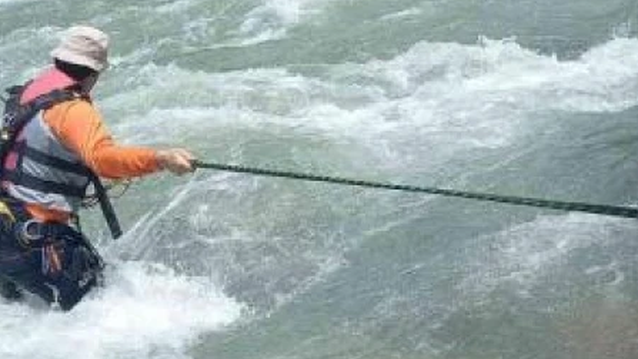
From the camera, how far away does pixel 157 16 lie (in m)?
14.3

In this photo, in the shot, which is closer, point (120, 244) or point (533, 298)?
point (533, 298)

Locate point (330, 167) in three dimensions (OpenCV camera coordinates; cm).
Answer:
(7, -8, 835)

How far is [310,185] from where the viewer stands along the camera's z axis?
26.7ft

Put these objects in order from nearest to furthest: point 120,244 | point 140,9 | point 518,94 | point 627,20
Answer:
point 120,244, point 518,94, point 627,20, point 140,9

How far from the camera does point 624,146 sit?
8.35 metres

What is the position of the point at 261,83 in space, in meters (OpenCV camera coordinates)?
(-0.49, -0.82, 10.51)

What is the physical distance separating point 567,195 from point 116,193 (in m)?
2.86

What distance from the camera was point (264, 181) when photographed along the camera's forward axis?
8143 mm

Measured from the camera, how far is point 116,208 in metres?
8.04

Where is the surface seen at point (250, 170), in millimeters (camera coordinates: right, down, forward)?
(-296, -40, 5347)

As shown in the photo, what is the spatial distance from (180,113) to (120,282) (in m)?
3.27

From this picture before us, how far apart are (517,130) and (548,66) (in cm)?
175

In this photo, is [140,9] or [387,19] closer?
[387,19]

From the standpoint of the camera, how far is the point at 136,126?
9.63 metres

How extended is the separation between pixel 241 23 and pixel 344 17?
1176 mm

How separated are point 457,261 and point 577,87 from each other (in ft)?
11.1

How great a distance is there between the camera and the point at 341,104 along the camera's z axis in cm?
976

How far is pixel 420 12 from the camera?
41.8ft

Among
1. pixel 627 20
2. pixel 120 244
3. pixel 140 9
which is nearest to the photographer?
pixel 120 244

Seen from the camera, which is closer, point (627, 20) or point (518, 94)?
point (518, 94)

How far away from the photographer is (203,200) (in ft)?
25.9

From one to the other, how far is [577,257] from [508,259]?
1.16ft
